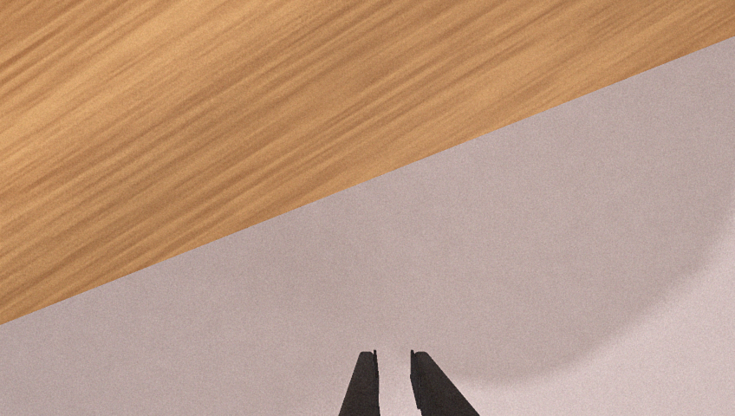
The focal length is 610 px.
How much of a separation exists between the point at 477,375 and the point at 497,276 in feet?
0.093

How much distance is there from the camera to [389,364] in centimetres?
17.1

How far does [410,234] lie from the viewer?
0.548 ft

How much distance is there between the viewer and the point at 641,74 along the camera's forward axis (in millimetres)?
162

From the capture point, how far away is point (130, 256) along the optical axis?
169mm

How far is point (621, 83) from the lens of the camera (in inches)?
6.39

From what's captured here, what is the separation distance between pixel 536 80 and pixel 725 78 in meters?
0.050

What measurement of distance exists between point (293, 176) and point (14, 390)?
0.328 ft

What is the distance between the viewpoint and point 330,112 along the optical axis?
165 mm

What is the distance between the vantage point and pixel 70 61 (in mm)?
164

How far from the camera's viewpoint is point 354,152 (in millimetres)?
166

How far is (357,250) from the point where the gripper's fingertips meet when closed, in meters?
0.034

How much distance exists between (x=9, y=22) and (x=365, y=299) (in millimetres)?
121

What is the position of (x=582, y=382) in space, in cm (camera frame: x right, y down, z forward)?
(6.0, 4.9, 17.0)

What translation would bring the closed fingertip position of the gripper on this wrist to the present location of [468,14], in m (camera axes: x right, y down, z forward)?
(0.020, -0.089, 0.013)

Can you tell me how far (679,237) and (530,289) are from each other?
0.139ft

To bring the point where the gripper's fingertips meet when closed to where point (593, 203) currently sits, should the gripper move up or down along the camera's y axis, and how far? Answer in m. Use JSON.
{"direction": "up", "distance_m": 0.039}

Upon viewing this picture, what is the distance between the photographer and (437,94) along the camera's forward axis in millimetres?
164

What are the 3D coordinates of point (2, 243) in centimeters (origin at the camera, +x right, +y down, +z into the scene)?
(-10.1, 1.0, 16.9)

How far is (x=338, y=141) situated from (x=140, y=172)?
0.055 metres

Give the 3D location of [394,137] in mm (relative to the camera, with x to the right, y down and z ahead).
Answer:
(7, -19, 165)

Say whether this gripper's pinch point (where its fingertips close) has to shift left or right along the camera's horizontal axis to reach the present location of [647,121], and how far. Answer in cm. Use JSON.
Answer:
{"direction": "right", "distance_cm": 6.8}
